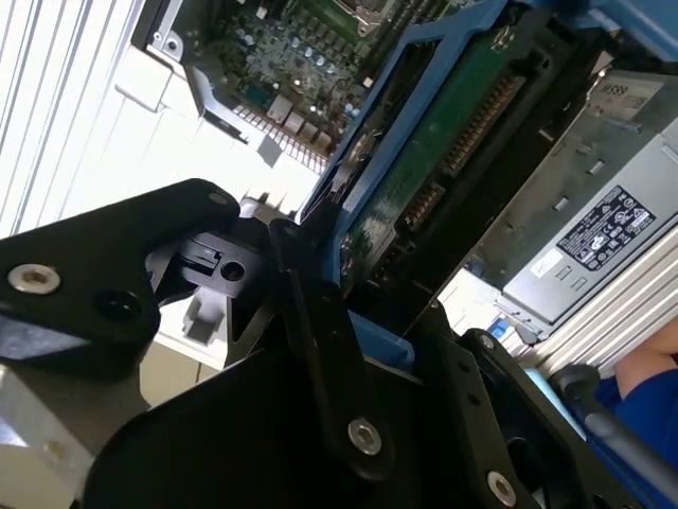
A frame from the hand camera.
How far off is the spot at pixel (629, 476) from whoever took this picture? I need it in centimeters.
59.7 centimeters
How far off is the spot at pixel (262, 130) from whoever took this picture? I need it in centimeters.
31.7 centimeters
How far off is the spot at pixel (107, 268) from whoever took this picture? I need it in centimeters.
7.5 centimeters
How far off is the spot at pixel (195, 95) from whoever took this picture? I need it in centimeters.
29.9 centimeters
